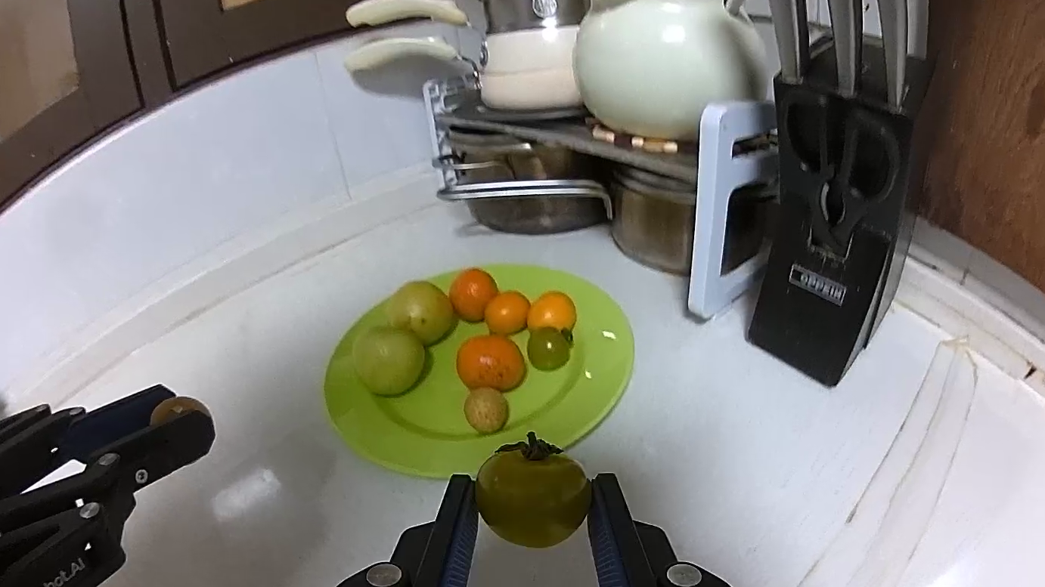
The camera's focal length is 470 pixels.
- What width must the gripper clear to close on the green tomato at (x=531, y=491), in cm?
- 2.8 centimeters
- need distance the green tomato at (x=531, y=491) to the small brown round fruit at (x=485, y=409)
Answer in cm.
- 16.4 centimeters
